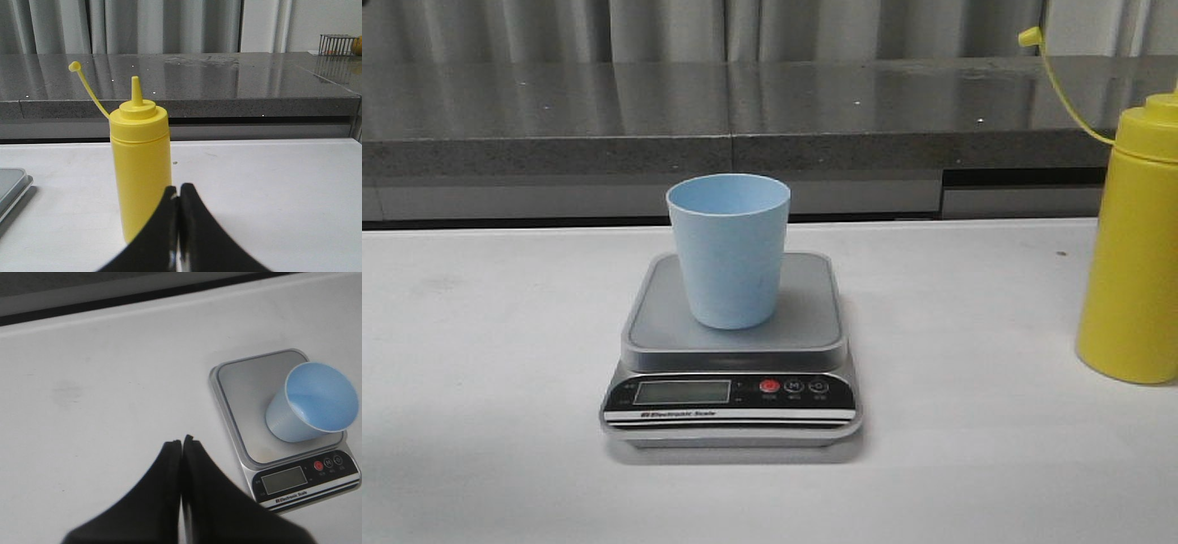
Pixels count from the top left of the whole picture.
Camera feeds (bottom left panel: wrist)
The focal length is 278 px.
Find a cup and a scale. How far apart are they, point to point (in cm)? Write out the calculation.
Cup: pixel (310, 402), depth ≈ 32.3 cm
Scale: pixel (248, 391), depth ≈ 35.3 cm
Gap in the image plane ≈ 6.5 cm
Depth gap = 35.3 - 32.3 = 3.0 cm
Total distance = √(gap in the image plane² + depth gap²) = √(6.5² + 3.0²) = 7.2 cm
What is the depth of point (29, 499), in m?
0.31
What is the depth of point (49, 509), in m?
0.31
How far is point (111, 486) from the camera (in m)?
0.33
